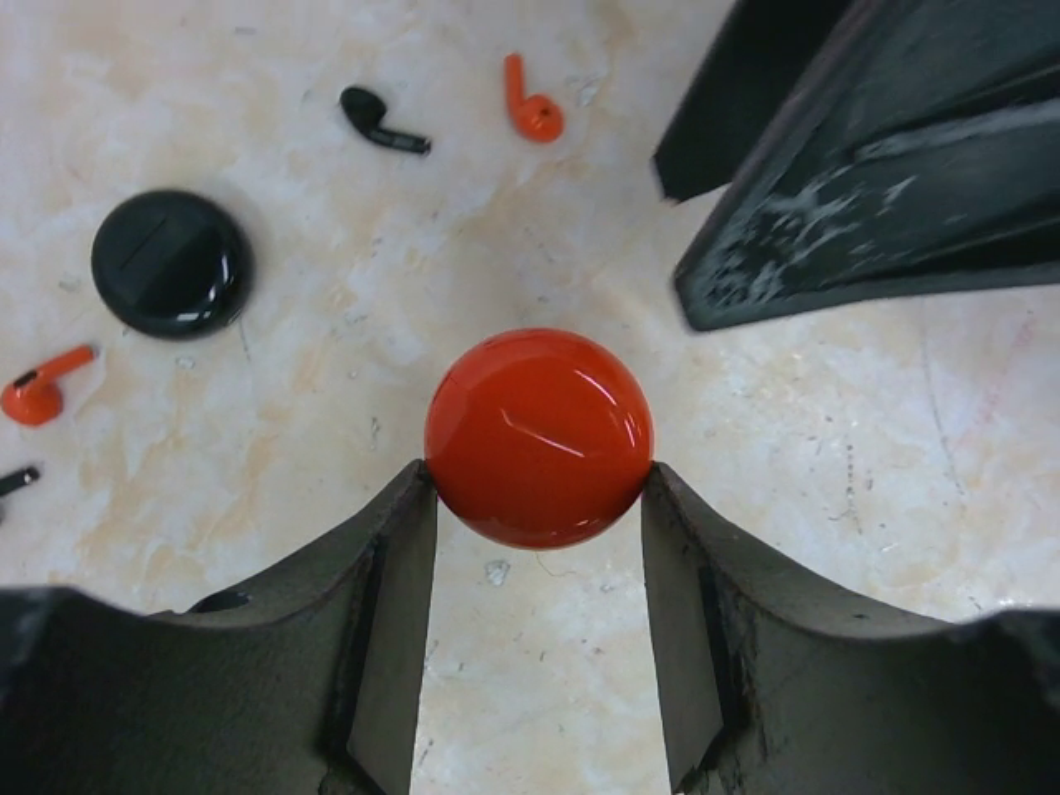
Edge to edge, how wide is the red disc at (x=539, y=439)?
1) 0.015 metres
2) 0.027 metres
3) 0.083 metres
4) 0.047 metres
4)
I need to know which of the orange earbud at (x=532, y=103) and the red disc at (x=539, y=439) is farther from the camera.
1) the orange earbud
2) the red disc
1)
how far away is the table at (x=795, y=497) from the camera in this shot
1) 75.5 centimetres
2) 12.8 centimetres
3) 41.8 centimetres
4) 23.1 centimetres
4)
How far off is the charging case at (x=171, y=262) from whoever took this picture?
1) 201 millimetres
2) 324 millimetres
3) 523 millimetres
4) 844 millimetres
1)
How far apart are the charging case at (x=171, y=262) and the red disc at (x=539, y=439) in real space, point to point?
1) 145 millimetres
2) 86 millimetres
1)
